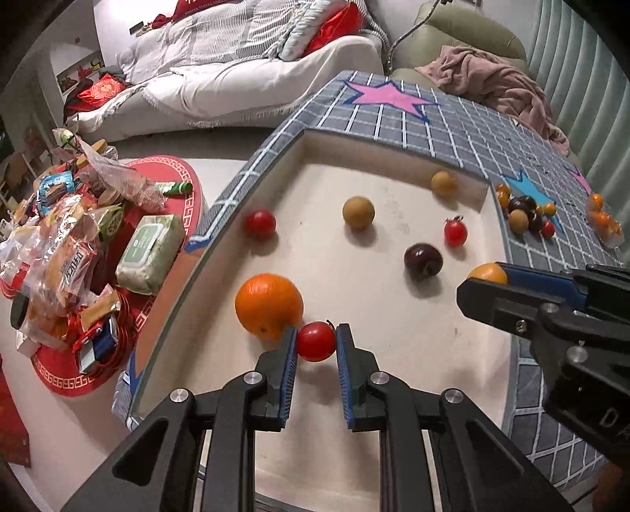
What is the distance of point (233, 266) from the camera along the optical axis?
17.0cm

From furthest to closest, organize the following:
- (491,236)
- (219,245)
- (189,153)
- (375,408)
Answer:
1. (189,153)
2. (491,236)
3. (219,245)
4. (375,408)

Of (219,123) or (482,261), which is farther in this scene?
(219,123)

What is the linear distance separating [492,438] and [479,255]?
0.180 meters

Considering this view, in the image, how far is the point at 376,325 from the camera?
15.2 cm

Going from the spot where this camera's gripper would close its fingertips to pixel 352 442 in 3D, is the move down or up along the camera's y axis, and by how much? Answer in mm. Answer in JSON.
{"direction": "down", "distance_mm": 66}

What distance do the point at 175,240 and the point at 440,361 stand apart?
44.0 cm

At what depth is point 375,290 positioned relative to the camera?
0.164m

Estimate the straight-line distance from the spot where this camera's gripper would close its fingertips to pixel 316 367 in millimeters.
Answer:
26

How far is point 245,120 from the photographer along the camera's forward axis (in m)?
0.977

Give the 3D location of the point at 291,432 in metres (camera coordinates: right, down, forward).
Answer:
(-0.015, 0.095, 0.118)

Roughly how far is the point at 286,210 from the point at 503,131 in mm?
533

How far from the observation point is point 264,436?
0.381ft

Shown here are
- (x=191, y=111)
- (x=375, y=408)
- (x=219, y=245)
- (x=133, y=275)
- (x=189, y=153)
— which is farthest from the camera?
(x=189, y=153)

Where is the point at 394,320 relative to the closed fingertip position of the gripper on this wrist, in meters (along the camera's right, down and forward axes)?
(0.051, -0.001, 0.023)

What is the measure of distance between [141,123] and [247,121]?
34.85 inches

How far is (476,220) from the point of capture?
0.204 meters

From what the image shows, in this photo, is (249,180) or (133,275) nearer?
(249,180)

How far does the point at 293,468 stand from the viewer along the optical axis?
0.348 ft

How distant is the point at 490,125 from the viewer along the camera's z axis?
36.1 centimetres

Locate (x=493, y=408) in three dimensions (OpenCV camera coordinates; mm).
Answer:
(113, 90, 107)

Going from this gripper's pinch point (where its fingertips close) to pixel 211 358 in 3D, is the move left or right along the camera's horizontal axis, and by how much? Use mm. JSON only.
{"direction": "left", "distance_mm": 68}

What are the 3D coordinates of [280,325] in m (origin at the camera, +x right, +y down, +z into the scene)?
(-0.019, 0.030, 0.125)

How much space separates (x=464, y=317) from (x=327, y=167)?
18.9 cm

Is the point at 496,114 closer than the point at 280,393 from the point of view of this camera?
No

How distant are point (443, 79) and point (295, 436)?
1.035 metres

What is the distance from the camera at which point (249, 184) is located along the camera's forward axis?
0.696ft
